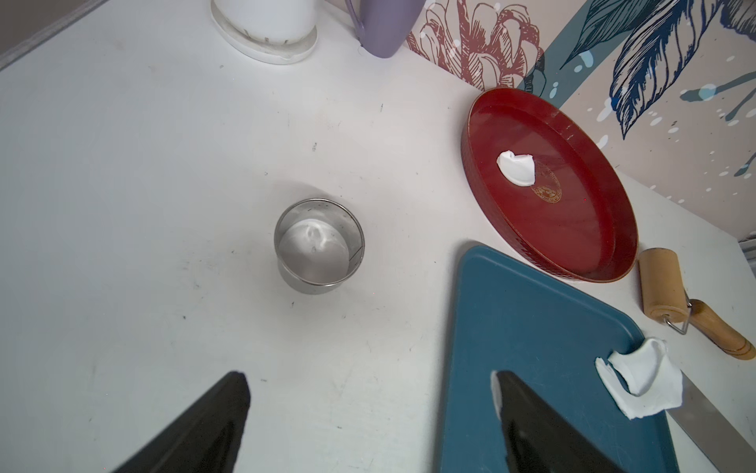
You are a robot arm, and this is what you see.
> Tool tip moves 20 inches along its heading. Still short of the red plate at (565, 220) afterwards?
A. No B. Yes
A
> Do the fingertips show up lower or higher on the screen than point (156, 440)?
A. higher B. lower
A
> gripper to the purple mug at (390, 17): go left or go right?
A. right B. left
A
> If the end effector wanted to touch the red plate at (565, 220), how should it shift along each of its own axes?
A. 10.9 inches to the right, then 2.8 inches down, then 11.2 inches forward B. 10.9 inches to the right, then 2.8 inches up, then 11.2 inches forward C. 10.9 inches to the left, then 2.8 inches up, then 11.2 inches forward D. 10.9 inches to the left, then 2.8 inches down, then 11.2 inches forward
A
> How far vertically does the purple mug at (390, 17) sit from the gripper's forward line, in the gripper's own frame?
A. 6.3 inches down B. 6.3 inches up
B
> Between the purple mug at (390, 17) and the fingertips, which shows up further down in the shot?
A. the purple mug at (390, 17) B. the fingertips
B
